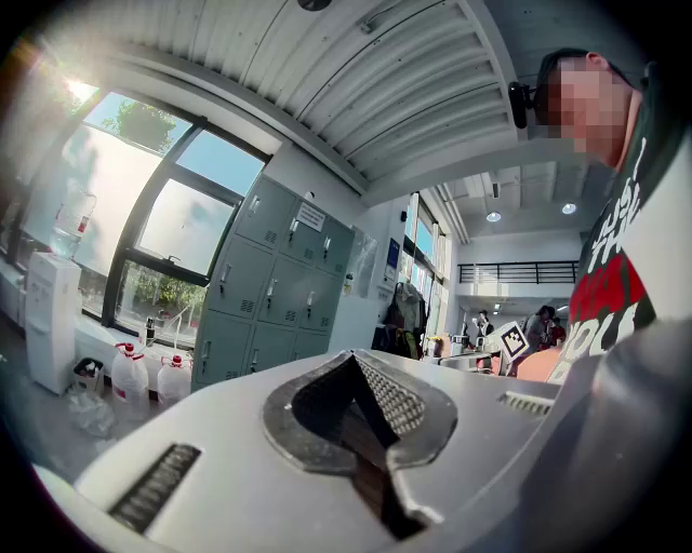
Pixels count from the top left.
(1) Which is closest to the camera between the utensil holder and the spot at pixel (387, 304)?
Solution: no utensil holder in view
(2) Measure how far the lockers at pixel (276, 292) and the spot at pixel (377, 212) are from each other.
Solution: approx. 2.06 m
